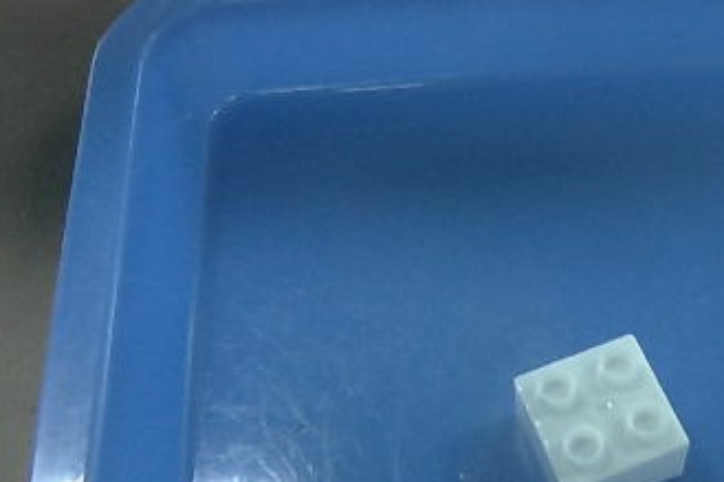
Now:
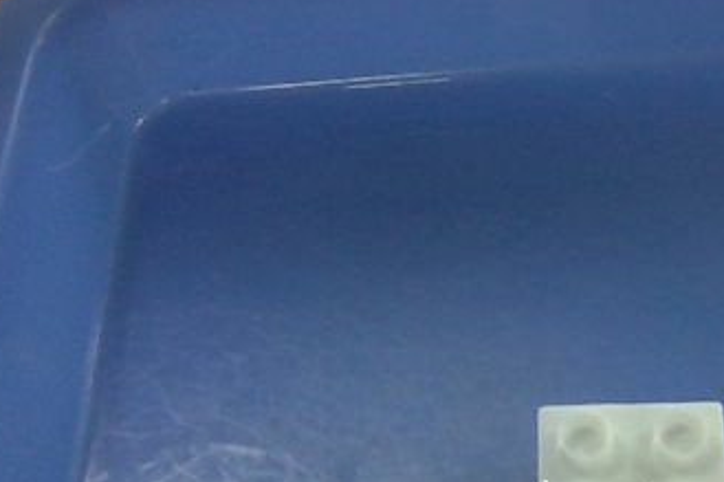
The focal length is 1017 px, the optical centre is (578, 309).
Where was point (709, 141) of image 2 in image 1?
[649, 132]
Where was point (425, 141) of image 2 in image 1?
[435, 131]
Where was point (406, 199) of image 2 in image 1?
[422, 175]
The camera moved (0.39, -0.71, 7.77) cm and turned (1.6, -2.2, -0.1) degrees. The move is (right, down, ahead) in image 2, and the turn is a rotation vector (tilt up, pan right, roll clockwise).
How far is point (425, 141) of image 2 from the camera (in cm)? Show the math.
Same point in image 1: (435, 131)
Lens distortion: small
With the camera's turn undone = (435, 131) rotated by (-1.6, 2.2, 0.1) degrees = (475, 161)
Parallax in x = 475 - 425 = 50 px
Pixels from centre = 475 - 578 = -103 px
Depth = (focal length * move right - pixels from centre * move ahead) / parallax = (1017 * 0.39 - (-103) * 7.77) / 50 = (396.63 - (-800.31)) / 50 = 1196.94 / 50 = 23.9 cm
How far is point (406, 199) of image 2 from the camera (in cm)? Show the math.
Same point in image 1: (422, 175)
Lens distortion: small
With the camera's turn undone = (422, 175) rotated by (-1.6, 2.2, 0.1) degrees = (462, 204)
Parallax in x = 462 - 406 = 56 px
Pixels from centre = 462 - 578 = -116 px
Depth = (focal length * move right - pixels from centre * move ahead) / parallax = (1017 * 0.39 - (-116) * 7.77) / 56 = (396.63 - (-901.32)) / 56 = 1297.95 / 56 = 23.2 cm
